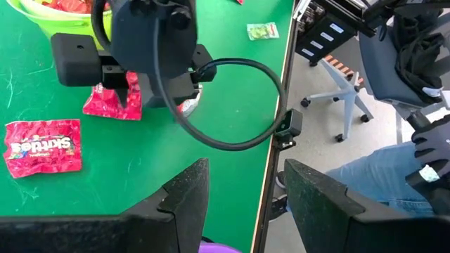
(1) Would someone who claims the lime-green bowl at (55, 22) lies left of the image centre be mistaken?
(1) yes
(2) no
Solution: (2)
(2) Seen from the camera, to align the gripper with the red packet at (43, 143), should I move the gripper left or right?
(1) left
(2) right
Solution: (1)
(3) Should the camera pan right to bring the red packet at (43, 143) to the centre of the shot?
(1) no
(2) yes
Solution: (1)
